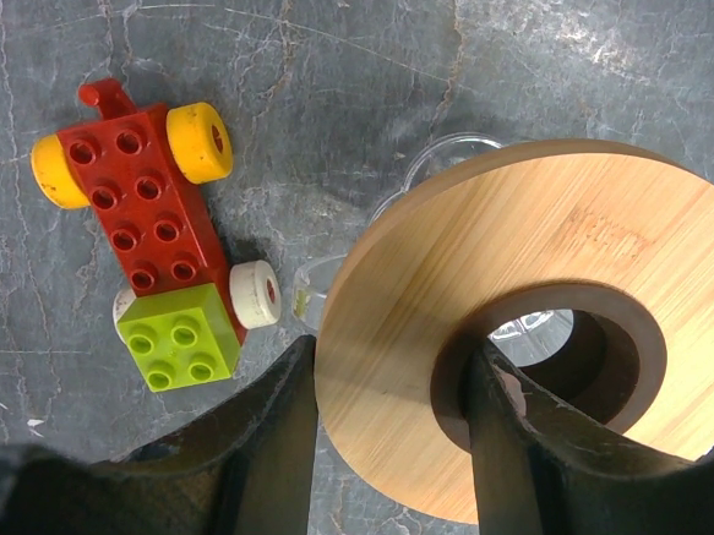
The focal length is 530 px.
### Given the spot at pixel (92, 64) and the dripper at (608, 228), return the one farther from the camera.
the spot at pixel (92, 64)

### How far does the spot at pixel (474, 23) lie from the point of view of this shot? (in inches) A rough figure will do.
about 7 inches

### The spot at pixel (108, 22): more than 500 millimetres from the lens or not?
no

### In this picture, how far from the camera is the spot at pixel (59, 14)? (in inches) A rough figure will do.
about 8 inches

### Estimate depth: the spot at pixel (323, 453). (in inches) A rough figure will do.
about 11 inches

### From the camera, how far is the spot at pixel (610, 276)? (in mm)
about 117 millimetres

